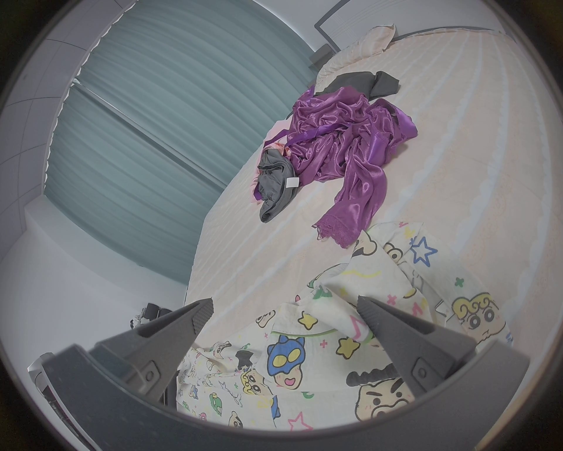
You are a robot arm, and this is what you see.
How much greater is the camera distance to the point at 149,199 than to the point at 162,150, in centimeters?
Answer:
Depth difference is 18.1 cm.
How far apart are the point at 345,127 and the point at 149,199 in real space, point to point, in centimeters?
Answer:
The distance is about 189.1 cm.
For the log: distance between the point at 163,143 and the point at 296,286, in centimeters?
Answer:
166.4 cm
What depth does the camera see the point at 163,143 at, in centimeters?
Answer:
Maybe 108.9 cm.
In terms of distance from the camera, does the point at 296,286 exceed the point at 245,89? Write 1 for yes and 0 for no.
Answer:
0
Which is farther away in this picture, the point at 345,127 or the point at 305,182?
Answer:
It's the point at 305,182.
